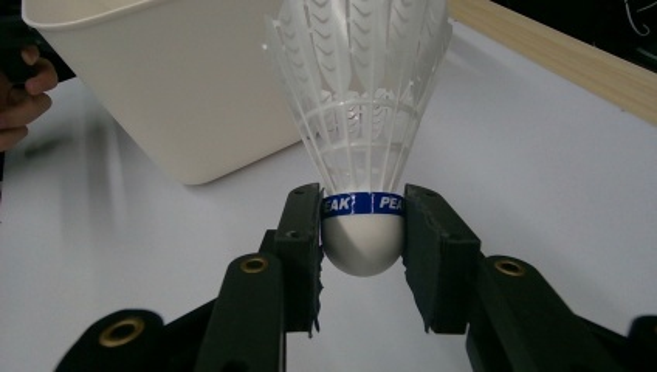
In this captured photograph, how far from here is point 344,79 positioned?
7.8cm

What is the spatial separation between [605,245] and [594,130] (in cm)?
10.2

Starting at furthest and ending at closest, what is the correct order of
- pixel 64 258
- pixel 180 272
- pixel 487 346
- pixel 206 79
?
pixel 64 258 > pixel 180 272 > pixel 206 79 > pixel 487 346

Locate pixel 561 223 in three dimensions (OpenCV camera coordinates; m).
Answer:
(0.153, 0.025, 0.219)

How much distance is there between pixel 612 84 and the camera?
0.302 metres

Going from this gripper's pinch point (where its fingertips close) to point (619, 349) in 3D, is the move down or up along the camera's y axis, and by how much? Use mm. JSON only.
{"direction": "down", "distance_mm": 21}

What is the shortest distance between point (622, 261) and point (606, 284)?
0.065ft

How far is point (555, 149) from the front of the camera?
255mm

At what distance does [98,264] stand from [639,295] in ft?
1.168

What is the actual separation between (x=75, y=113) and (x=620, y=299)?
519 mm

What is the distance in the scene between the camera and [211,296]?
0.226m

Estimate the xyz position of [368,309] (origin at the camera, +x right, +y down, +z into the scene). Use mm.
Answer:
(24, 75, 205)

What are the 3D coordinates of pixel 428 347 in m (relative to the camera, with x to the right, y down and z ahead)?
(0.056, 0.090, 0.187)

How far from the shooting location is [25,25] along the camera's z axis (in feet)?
0.863

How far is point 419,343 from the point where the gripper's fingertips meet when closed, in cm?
12.0

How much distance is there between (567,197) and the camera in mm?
230

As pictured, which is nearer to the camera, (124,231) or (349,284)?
(349,284)

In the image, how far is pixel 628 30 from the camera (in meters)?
1.064

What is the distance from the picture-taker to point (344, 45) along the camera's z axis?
0.077 metres

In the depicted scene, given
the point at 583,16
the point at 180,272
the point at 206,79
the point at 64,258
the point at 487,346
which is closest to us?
the point at 487,346

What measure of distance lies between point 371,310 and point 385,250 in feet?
0.441

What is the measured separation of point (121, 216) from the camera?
0.924ft

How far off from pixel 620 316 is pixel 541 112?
0.166 meters

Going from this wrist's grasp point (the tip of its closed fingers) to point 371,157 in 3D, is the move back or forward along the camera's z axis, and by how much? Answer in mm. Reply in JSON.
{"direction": "back", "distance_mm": 33}

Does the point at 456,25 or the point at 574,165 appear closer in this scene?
the point at 574,165

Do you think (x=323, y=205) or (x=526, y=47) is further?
(x=526, y=47)

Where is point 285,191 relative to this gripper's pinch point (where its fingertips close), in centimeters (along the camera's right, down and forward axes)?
(-4.2, -0.2, 15.8)
